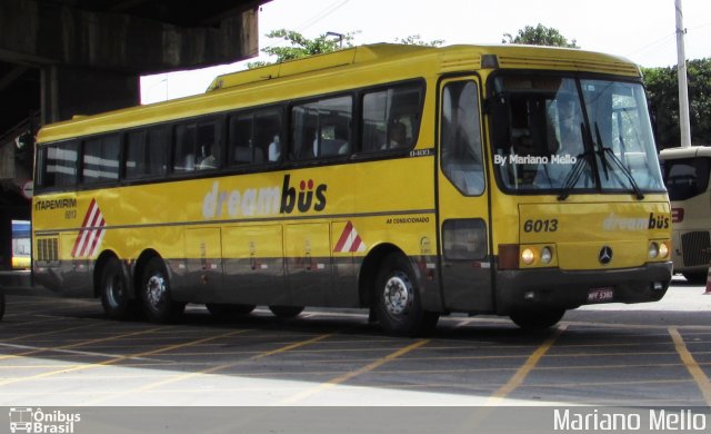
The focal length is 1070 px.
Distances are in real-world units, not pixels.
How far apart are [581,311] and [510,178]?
6.17 meters

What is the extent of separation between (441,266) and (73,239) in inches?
367

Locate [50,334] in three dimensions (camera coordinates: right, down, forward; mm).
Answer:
(-4550, 1749, 15930)

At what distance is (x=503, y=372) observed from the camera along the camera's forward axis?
9984 millimetres

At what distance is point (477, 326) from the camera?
14.8 meters

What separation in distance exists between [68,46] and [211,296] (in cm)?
1304

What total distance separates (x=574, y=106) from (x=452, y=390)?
14.4ft

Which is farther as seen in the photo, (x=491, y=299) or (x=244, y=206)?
(x=244, y=206)

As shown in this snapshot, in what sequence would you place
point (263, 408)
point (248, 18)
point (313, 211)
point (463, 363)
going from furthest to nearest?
1. point (248, 18)
2. point (313, 211)
3. point (463, 363)
4. point (263, 408)

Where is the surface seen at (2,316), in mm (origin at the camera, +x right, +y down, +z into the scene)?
(-6251, 1762, 18922)

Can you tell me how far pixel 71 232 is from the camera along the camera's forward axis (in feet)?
63.4

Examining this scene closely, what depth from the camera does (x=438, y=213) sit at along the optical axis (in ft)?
40.1

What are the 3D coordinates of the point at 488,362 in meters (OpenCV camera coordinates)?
(1.34, 1.46, 10.78)

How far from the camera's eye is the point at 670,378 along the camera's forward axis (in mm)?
9266

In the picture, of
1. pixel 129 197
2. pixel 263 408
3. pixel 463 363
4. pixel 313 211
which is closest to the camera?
pixel 263 408

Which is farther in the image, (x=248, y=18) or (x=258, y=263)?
(x=248, y=18)

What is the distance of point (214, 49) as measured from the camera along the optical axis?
29297 millimetres

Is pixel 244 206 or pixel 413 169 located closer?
pixel 413 169

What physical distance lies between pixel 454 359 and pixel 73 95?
1915cm

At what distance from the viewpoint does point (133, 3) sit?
88.9 ft

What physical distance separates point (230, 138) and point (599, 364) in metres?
7.17

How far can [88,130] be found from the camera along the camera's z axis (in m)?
19.1

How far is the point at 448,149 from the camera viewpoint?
12141 mm
